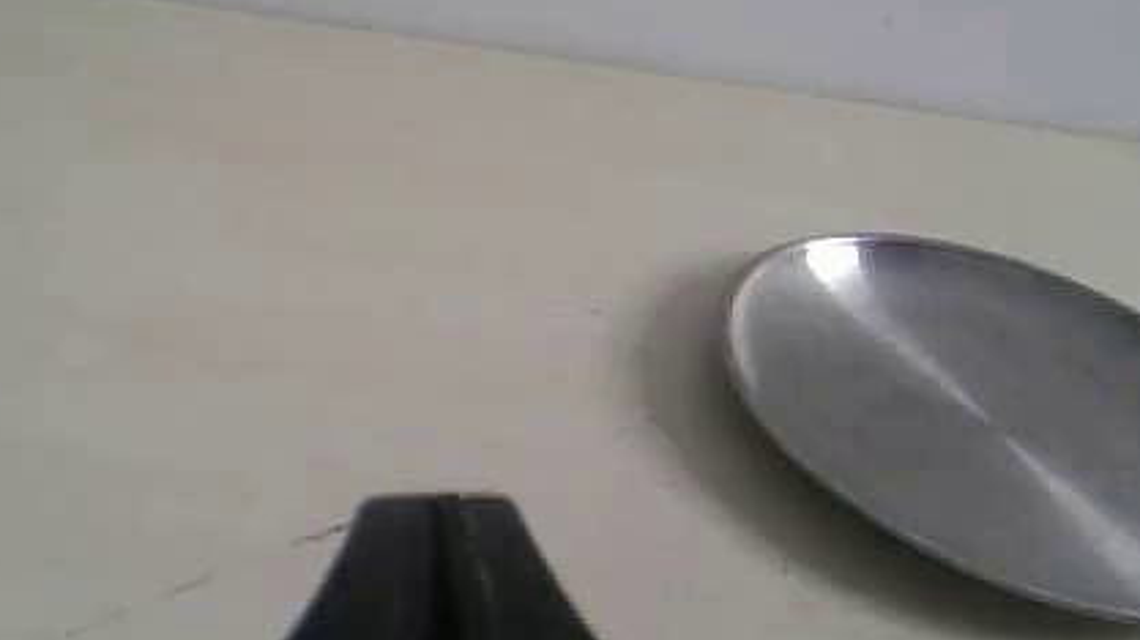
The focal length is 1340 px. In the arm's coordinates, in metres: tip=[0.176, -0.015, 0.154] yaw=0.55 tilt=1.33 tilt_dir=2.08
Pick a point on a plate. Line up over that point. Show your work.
Plate: at (1026, 422)
Going straight down, the gripper lands: below the picture
Error right in the picture ≈ 0.243 m
Error up in the picture ≈ 0.280 m
Picture right, in the arm's axes = (cos(yaw), sin(yaw)) = (cos(0.55), sin(0.55)) = (0.853, 0.523)
Picture up, in the arm's axes = (-sin(yaw), cos(yaw)) = (-0.523, 0.853)
Move = error right × picture right + error up × picture up = 0.243 × (0.853, 0.523) + 0.280 × (-0.523, 0.853) = (0.061, 0.366) m
New position = tip + move = (0.176, -0.015) + (0.061, 0.366) = (0.237, 0.351) m
Distance to move = √(0.061² + 0.366²) = 0.371 m
Already lined up (within 0.02 m)? 0.371 ≥ 0.02, so no
